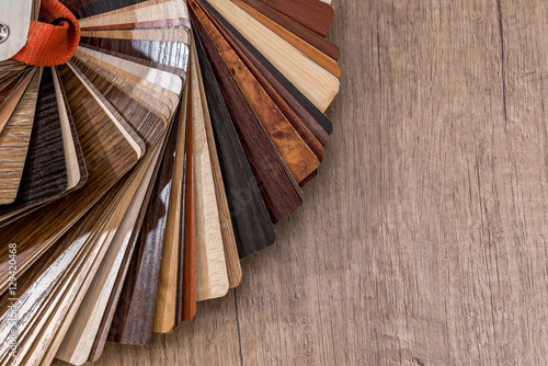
The depth of the striped wood grain sample at (145, 270) is 13.1in.
